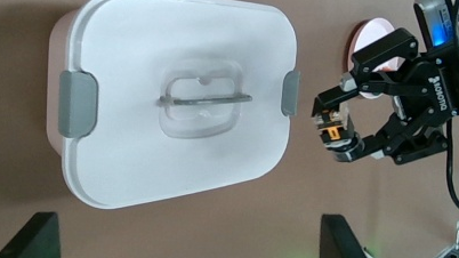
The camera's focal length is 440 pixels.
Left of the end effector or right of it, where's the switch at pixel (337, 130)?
Right
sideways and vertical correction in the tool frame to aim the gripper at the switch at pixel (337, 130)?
14.1 cm to the right, then 3.1 cm down
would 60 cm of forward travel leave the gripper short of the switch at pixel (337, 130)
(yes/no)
No
